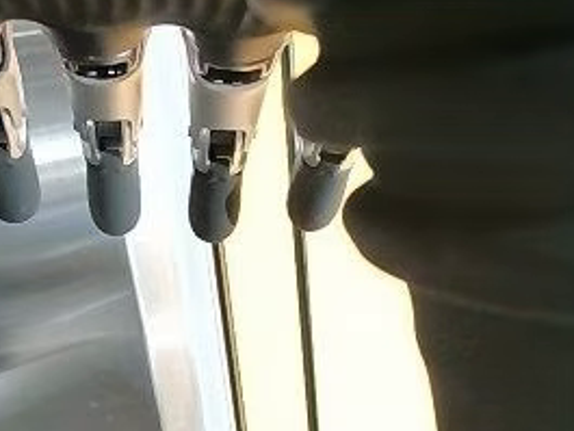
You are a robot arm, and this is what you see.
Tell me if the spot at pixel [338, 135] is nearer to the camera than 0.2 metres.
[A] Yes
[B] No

[A]

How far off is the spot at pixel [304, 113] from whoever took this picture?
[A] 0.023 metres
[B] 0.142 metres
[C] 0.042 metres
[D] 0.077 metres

[D]

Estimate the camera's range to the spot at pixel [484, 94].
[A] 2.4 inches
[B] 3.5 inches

[A]

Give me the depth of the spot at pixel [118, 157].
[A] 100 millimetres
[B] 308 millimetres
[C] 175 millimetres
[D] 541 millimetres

[C]

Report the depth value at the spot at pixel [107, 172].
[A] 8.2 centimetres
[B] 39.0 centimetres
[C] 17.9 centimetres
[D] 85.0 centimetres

[C]

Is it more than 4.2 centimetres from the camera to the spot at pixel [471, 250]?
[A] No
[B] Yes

[B]

